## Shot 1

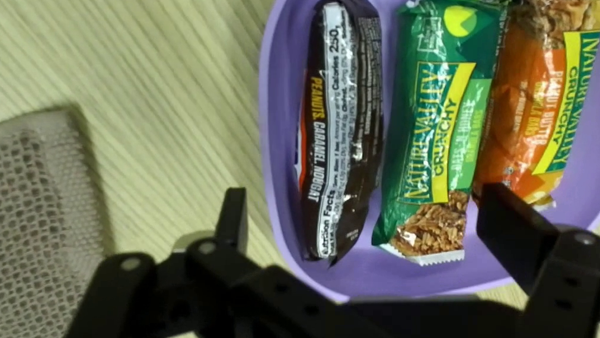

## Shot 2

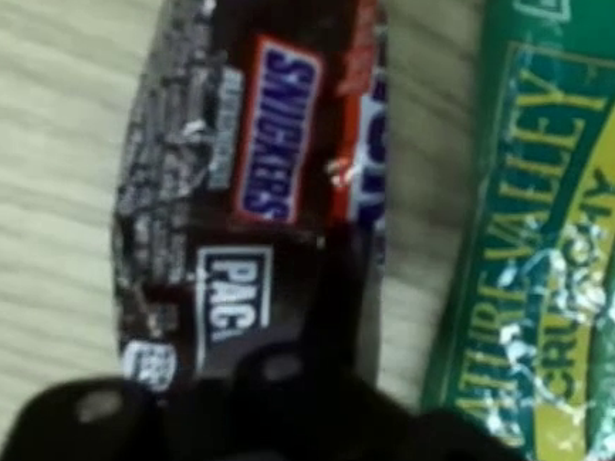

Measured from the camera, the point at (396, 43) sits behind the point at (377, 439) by 6 centimeters.
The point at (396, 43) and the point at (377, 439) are 8 centimeters apart.
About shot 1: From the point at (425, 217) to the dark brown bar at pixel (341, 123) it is 7 centimeters.
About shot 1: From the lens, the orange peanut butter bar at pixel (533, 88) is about 20 centimeters away.
